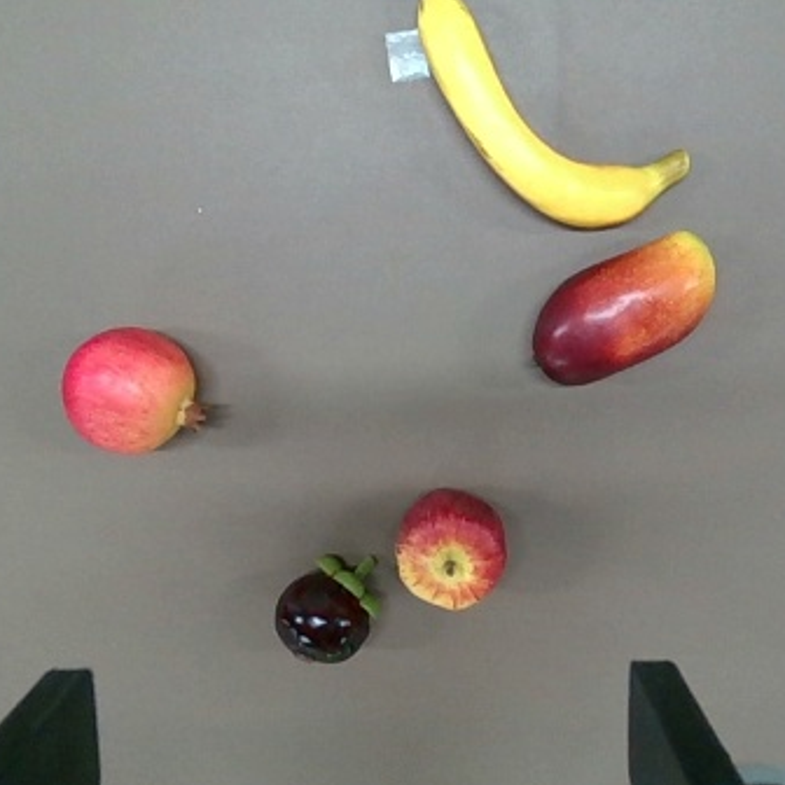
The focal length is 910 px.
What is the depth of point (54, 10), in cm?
55.6
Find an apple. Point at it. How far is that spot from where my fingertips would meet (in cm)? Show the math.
Where the fingertips would meet: pixel (368, 686), depth: about 16.4 cm
Apple: pixel (452, 550), depth: about 54.6 cm
Ahead = object depth - fingertip depth = 54.6 - 16.4 = 38.2 cm
Right of the fingertips: about 2.6 cm
Down from the fingertips: about 6.2 cm
Straight-line distance = sqrt(ahead^2 + right^2 + down^2) = sqrt(38.2^2 + 2.6^2 + 6.2^2) = 38.8 cm
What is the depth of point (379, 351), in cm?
58.5
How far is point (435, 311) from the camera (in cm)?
58.0
